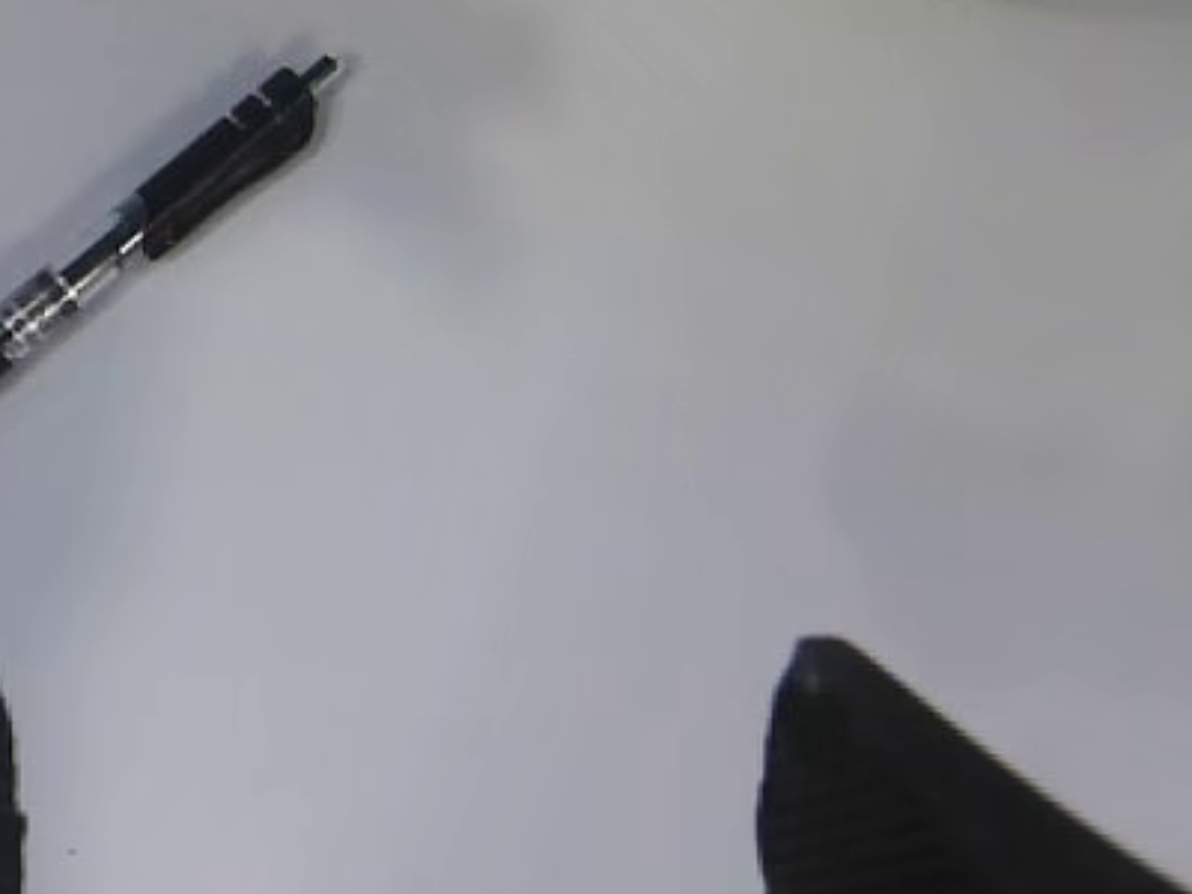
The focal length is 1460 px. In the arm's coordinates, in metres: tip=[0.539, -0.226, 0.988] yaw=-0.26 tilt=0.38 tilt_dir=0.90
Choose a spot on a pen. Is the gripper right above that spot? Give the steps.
Pen: at (269, 129)
Where the gripper would land: (223, 421)
Gap right in the image ~ 0.010 m
Gap up in the image ~ 0.063 m
Image right, in the arm's axes = (cos(yaw), sin(yaw)) = (cos(-0.26), sin(-0.26)) = (0.966, -0.257)
Image up, in the arm's axes = (-sin(yaw), cos(yaw)) = (0.257, 0.966)
Move = gap right * image right + gap up * image up = 0.010 * (0.966, -0.257) + 0.063 * (0.257, 0.966) = (0.026, 0.058) m
Goal = tip + move = (0.539, -0.226) + (0.026, 0.058) = (0.565, -0.168) m
Distance to move = sqrt(0.026**2 + 0.058**2) = 0.064 m
Lined up (within 0.02 m)? 0.064 >= 0.02, so no
